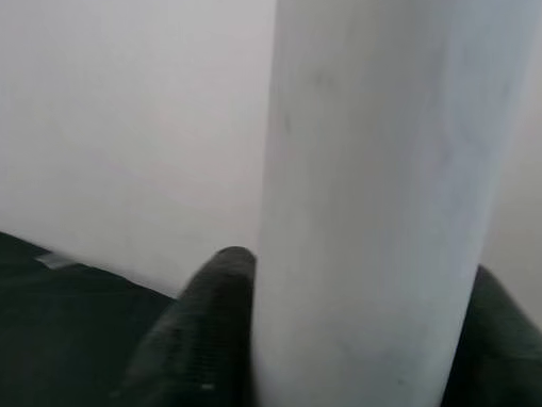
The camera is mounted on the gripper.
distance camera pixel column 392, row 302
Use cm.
5.5 cm

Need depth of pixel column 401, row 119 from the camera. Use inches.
2.4 in

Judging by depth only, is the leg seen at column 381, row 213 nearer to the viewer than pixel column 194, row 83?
yep

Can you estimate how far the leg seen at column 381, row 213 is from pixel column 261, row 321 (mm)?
24 mm

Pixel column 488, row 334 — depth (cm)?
6.1 cm

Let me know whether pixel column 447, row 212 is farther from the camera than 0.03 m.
yep

